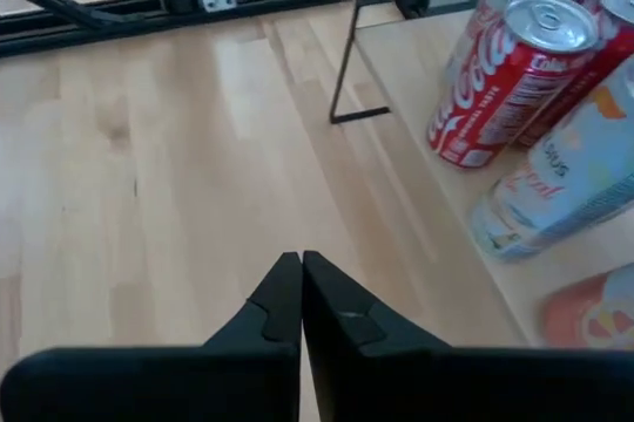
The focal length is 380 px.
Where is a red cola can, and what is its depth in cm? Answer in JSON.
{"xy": [526, 59], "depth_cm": 23.1}
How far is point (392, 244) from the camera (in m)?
0.453
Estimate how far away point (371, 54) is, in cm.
39.3
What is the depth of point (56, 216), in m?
0.464
